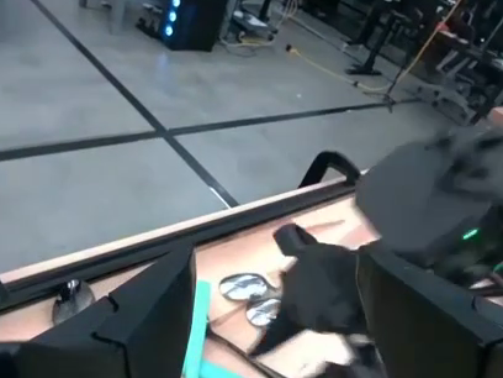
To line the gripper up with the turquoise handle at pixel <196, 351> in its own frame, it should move 5.2 cm to the left and 20.8 cm down.
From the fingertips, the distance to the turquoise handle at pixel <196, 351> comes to 29.4 cm.
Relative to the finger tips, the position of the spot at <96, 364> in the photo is lower.
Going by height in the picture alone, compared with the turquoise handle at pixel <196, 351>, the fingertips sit higher.
